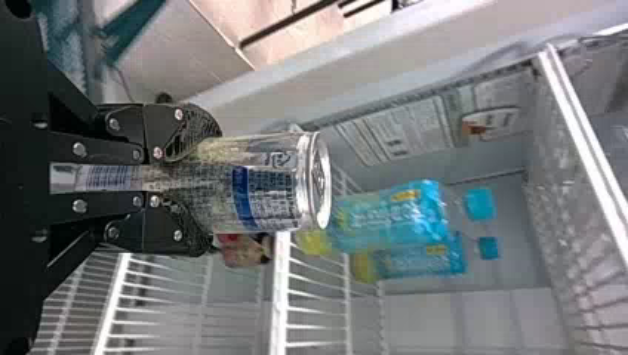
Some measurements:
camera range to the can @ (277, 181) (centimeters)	15.3
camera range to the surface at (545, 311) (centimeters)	47.9
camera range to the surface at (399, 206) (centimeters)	32.0
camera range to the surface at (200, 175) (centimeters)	15.9
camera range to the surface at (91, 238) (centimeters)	12.4
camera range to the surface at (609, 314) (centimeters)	28.9
